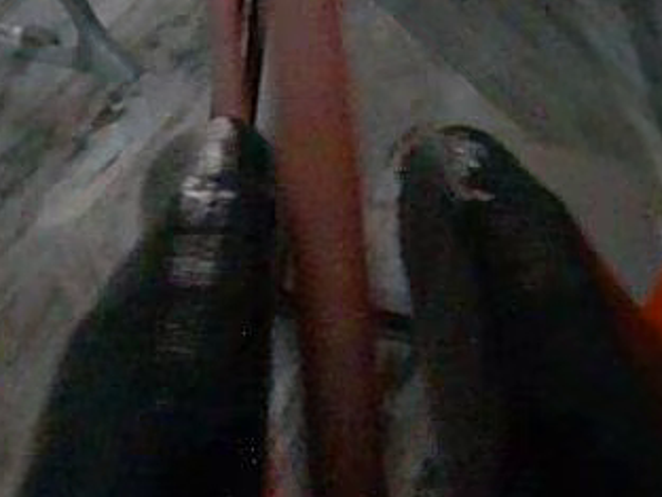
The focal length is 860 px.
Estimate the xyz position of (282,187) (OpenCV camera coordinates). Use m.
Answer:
(-0.005, -0.006, 0.083)

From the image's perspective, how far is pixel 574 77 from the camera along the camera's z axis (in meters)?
1.087

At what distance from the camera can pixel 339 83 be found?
0.085m

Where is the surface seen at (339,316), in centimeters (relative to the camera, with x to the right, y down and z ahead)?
(0.1, 0.6, 8.0)

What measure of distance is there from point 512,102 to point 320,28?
100.4 cm

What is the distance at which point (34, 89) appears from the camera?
3.206 ft

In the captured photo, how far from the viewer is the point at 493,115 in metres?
1.036

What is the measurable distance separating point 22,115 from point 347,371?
0.962 metres

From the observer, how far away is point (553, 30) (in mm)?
1130

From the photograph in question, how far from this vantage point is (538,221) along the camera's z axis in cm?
7.5

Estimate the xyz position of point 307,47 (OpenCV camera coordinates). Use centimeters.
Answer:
(-0.2, -2.0, 8.3)

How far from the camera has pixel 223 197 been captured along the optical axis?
0.078m

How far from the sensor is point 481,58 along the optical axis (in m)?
1.086

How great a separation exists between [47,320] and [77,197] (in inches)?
5.70

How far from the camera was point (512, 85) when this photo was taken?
1.066 meters

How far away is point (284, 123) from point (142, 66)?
98.4 cm
